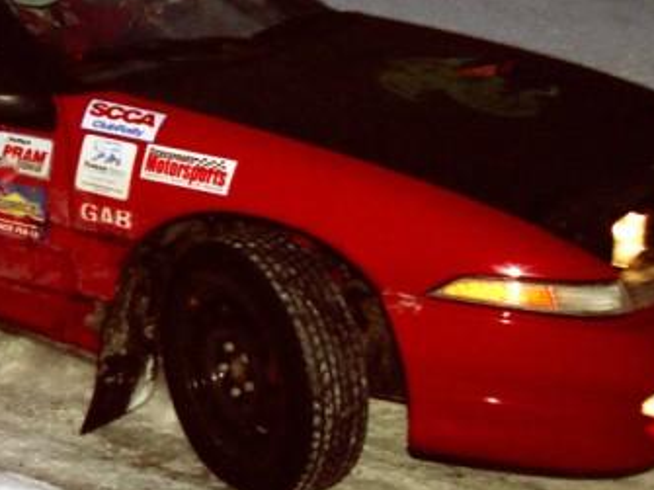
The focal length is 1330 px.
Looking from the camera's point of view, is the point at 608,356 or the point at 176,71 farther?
the point at 176,71

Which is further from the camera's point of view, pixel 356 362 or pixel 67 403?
pixel 67 403

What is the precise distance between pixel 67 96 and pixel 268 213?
683 millimetres

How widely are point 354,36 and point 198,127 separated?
1.01 metres

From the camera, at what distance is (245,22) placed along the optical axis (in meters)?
4.20

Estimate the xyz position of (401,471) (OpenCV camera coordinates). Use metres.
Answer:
(0.20, 0.61, 3.71)

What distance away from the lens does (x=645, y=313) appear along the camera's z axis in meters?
3.18

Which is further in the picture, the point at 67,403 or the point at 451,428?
the point at 67,403

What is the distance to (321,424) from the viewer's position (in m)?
3.20

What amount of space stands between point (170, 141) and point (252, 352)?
581 mm

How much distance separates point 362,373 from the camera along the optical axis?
3.27 m

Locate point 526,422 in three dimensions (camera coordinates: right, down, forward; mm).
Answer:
(451, 408, 3187)

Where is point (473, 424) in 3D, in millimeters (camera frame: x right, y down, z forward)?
(337, 420, 3227)

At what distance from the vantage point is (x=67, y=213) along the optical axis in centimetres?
355

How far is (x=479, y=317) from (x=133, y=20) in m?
1.51

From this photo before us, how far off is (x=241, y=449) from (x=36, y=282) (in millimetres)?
764

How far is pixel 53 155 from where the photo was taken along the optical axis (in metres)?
3.53

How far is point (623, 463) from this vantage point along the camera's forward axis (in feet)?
10.6

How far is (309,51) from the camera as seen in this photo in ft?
13.2

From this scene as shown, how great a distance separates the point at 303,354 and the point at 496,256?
0.49m

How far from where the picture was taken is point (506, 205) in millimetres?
3188
